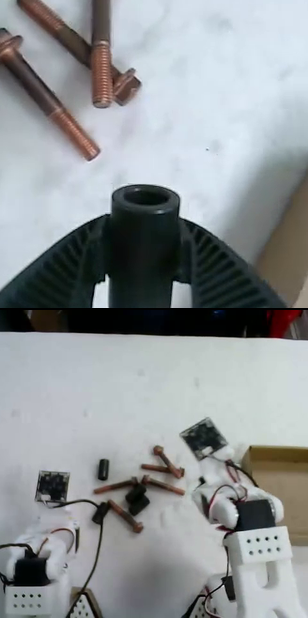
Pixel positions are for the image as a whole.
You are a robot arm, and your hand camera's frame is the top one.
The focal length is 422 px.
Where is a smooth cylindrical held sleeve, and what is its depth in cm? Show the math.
Pixel: (145, 258)
Edge pixels: (110, 253), (180, 256)
Size in the image = sqrt((180 - 110)**2 + (256 - 253)**2) = 70 px
Real size ~ 2.0 cm
Depth = focal length * real size / size in the image = 422 * 2.0 / 70 = 12.1 cm
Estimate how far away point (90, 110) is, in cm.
21.6
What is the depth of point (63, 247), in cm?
11.3
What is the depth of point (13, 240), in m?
0.206
